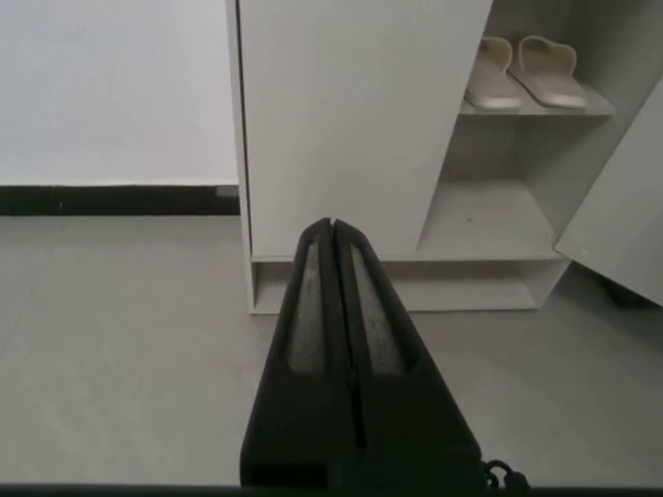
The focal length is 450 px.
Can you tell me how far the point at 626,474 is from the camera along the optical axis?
0.59 metres

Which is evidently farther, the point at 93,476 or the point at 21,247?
the point at 21,247

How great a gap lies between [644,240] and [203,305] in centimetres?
59.7

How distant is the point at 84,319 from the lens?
2.155ft

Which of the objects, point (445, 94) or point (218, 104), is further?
point (218, 104)

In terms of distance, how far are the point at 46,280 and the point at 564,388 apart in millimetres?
795

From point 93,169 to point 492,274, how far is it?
69.3 cm

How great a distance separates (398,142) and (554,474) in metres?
0.45

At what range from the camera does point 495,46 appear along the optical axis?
600 mm

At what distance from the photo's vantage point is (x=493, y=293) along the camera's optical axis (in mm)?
739

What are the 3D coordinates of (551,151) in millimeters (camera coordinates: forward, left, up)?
(707, -326, 145)

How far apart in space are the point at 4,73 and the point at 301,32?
515 mm

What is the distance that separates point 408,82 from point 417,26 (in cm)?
5.0

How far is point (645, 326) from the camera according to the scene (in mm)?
745

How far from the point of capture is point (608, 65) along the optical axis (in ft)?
1.92

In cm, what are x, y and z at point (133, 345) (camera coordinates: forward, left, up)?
(63.6, 28.6, -14.0)

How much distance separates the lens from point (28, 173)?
744 mm

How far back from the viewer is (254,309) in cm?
67.0

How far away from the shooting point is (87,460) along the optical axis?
53.1cm

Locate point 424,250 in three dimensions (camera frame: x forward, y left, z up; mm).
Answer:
(645, -128, -3)
